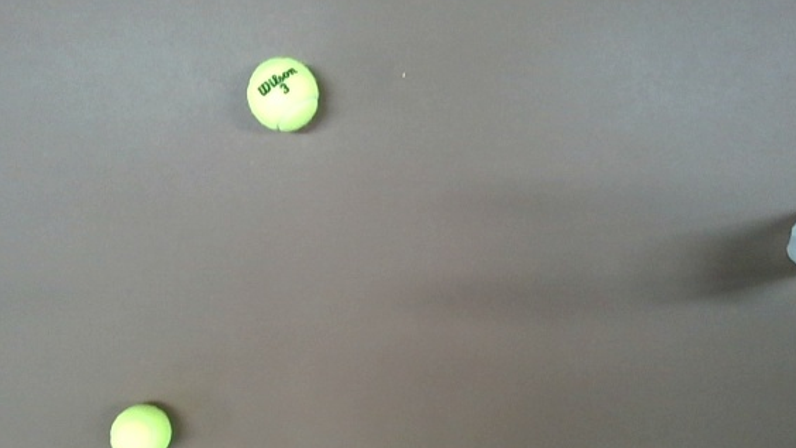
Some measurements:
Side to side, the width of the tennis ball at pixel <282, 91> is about 2.6 in.
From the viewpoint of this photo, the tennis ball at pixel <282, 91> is 20.0 in away.
